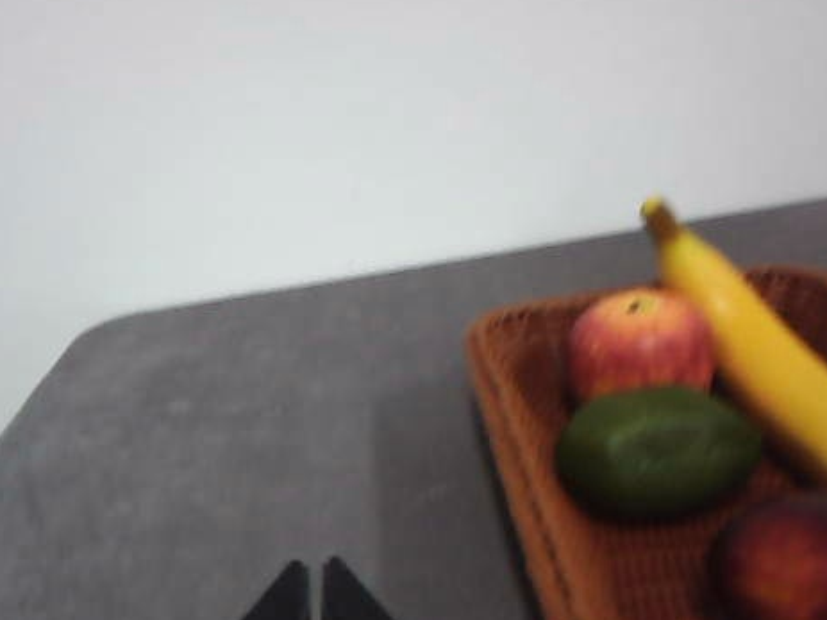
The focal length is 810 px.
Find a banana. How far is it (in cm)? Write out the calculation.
Pixel: (768, 363)
Opposite edges: (727, 381), (785, 322)
Size in pixels = sqrt((785 - 727)^2 + (381 - 322)^2) = 83 px
Real size ≈ 4.1 cm
Depth = focal length * real size / size in pixels = 810 * 4.1 / 83 = 40.0 cm
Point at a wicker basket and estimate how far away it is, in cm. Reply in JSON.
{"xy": [572, 604], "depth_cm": 25.0}
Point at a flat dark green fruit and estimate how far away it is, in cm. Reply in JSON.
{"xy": [656, 454], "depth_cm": 33.1}
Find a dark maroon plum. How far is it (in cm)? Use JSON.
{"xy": [795, 578], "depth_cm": 25.4}
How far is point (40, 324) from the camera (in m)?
0.767
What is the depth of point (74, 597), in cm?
40.1
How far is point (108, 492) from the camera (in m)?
0.486
